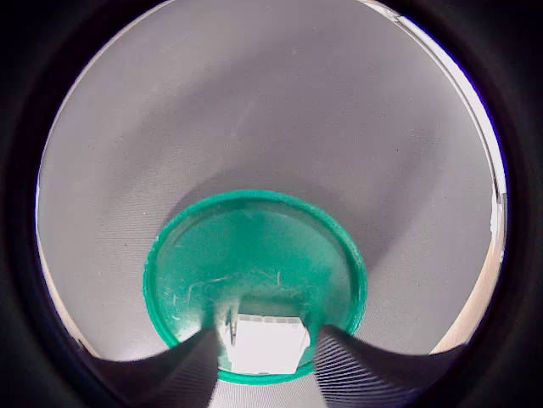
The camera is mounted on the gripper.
(1) Compute the norm of the vector from the small white terminal near (269, 343) to the green lid near (254, 247). Use centimetres. Answer in JSON.
Solution: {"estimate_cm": 3.3}
(2) Judging from the image, how far is the spot at (287, 343) from the spot at (338, 181)? Use centimetres. Answer in JSON.
Solution: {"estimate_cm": 5.8}
(3) depth of the green lid near (254, 247)
Use centimetres. Answer in JSON.
Solution: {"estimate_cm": 7.7}
(4) What's the z-distance of the spot at (160, 201) from the camera? Use centimetres. Answer in JSON.
Solution: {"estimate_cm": 7.5}
(5) how far away is the small white terminal near (269, 343) from the camera in this shot
Use centimetres. Answer in JSON.
Solution: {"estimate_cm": 6.5}
(6) Give me the depth of the spot at (109, 208). Use centimetres. Answer in JSON.
Solution: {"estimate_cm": 7.3}
